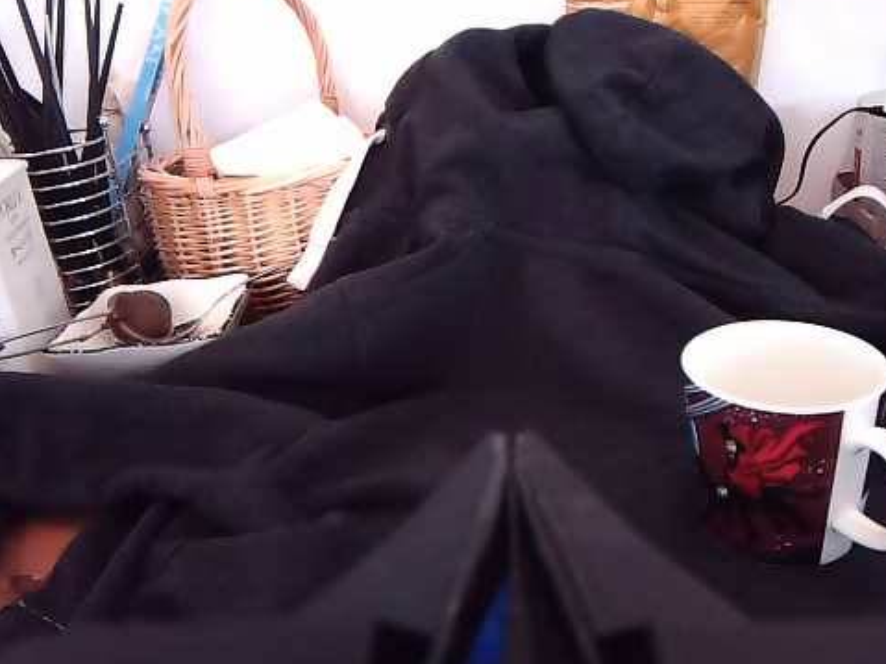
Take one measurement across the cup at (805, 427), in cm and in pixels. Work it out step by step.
Actual span ≈ 10.0 cm
Edges: (792, 323), (824, 563)
Span in the image = √((824 − 792)² + (563 − 323)²) = 242 px
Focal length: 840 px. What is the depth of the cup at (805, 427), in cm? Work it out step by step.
Distance = focal length × actual span / span in the image = 840 × 10.0 / 242 = 34.7 cm
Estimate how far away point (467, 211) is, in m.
0.528
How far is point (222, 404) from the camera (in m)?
0.439
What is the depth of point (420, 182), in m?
0.546
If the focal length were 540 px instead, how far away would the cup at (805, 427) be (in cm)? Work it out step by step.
Distance = focal length × actual span / span in the image = 540 × 10.0 / 242 = 22.3 cm
